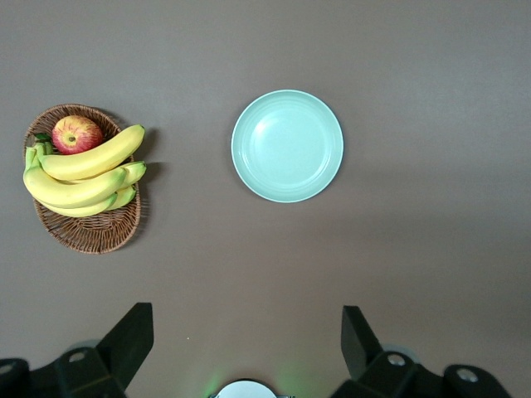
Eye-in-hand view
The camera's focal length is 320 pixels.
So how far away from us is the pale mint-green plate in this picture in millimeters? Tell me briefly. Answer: The z-distance from the camera to the pale mint-green plate is 592 millimeters.
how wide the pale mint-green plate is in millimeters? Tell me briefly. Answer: The pale mint-green plate measures 200 millimeters across.
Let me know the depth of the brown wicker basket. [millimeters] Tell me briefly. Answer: The z-distance from the camera to the brown wicker basket is 634 millimeters.
